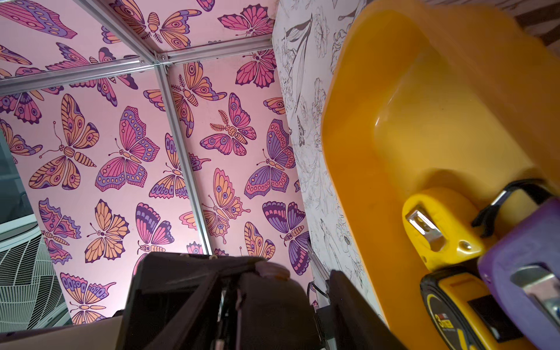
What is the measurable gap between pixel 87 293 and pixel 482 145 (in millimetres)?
1142

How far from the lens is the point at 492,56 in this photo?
78 mm

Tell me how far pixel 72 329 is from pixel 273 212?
66.2 centimetres

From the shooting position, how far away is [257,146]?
0.75 meters

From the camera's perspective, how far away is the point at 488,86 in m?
0.07

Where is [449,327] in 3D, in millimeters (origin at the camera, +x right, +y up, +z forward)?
(125, -104, 141)

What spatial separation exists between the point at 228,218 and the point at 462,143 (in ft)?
2.39

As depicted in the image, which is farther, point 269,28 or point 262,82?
point 262,82

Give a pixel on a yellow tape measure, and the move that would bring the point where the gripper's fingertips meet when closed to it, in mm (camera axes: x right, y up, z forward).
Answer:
[439,224], offset (121, 14, 51)

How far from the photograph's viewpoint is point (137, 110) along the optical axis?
0.68 meters

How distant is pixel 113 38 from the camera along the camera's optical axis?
1.768 feet

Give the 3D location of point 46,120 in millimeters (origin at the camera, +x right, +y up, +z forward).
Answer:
(-762, 158, 655)

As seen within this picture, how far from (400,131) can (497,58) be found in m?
0.12

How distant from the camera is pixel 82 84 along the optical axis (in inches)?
25.75

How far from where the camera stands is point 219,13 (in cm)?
53.7

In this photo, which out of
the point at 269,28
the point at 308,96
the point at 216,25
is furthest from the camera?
the point at 269,28

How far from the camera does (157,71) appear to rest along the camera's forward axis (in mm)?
653

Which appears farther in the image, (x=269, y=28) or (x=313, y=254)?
(x=313, y=254)
